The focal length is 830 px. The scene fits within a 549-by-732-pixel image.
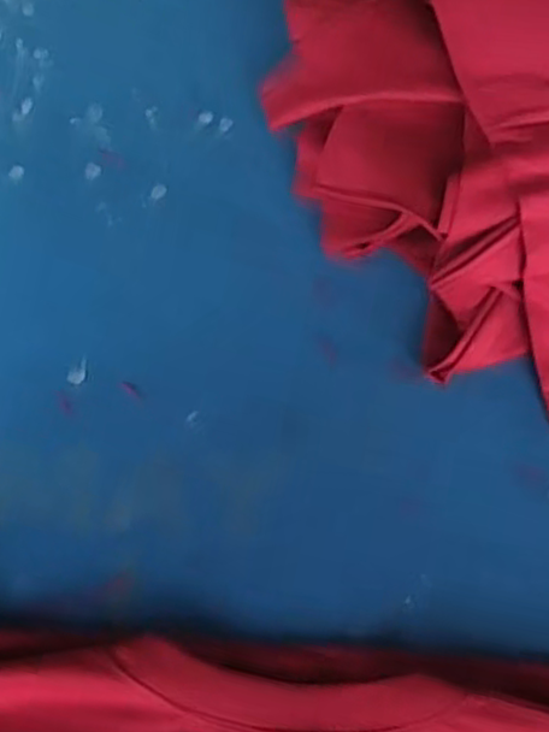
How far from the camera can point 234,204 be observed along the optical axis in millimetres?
568

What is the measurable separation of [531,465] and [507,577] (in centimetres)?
6.7

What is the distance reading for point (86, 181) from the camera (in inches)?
22.84

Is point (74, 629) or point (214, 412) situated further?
point (214, 412)

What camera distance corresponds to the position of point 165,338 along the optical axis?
1.727 ft

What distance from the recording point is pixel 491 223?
49.7 cm

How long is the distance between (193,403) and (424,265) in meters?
0.17

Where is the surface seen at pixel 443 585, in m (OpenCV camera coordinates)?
(0.093, 0.121, 0.458)

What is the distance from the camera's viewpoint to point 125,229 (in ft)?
1.84

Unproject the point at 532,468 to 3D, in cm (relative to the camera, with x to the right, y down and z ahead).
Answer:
(14.9, 6.0, 48.6)

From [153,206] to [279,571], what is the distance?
0.26 meters

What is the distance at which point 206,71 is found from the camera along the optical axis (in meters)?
0.62

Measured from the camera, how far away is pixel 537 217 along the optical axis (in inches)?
19.46

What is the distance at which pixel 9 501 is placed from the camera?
48.3cm

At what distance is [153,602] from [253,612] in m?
0.06

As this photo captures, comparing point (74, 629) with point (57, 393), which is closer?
point (74, 629)

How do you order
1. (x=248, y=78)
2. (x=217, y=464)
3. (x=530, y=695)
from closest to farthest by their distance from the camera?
(x=530, y=695)
(x=217, y=464)
(x=248, y=78)

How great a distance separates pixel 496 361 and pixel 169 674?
0.26 m

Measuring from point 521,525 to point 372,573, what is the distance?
9.0 centimetres

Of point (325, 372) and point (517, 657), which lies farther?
point (325, 372)

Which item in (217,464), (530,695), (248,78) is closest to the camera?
(530,695)

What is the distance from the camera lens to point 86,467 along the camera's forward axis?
0.49 m

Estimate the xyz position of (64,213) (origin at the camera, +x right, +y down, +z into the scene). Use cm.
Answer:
(-14.3, -10.3, 56.5)
